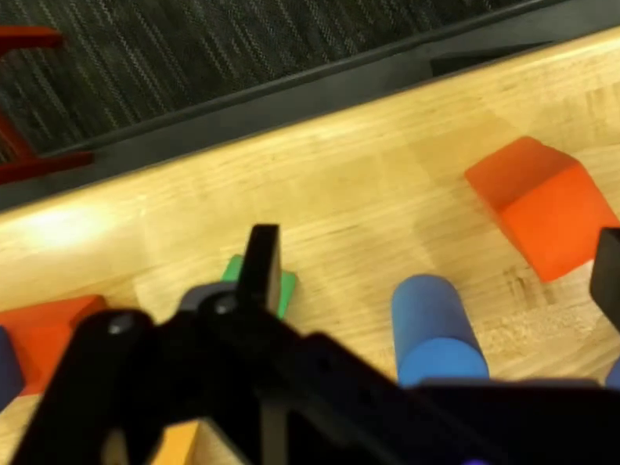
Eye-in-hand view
Question: Quick check: width of the orange block near [532, 184]? Round it.
Answer: Around 4 centimeters.

Question: What distance separates the blue cylinder near [438, 354] from the orange block near [532, 184]? Round it.
Answer: Around 8 centimeters.

Question: How far from the camera would you say the blue cylinder is? Round it.
Answer: Around 23 centimeters.

